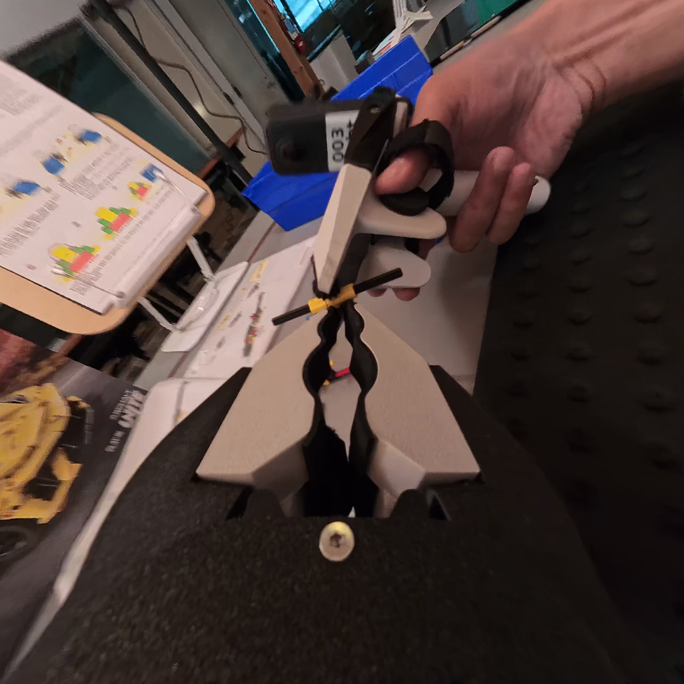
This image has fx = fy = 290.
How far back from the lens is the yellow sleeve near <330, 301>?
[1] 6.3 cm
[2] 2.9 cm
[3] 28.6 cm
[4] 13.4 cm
[4]

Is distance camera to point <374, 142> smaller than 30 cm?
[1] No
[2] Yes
[2]

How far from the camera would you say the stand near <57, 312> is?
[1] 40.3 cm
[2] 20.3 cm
[1]

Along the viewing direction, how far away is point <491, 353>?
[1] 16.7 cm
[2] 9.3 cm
[1]

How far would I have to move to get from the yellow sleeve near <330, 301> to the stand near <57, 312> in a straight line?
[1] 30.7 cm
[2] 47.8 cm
[2]

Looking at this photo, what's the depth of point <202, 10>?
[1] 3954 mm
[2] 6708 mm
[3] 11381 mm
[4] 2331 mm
[1]

